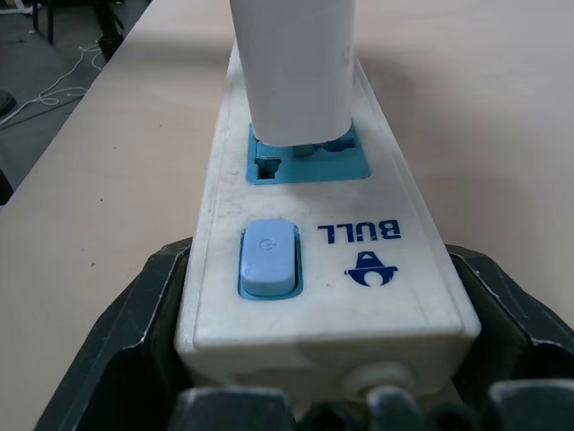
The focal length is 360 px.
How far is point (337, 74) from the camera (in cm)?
6.8
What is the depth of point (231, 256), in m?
0.07
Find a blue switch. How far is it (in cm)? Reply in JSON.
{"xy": [267, 271], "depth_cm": 6.6}
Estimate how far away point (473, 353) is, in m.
0.07
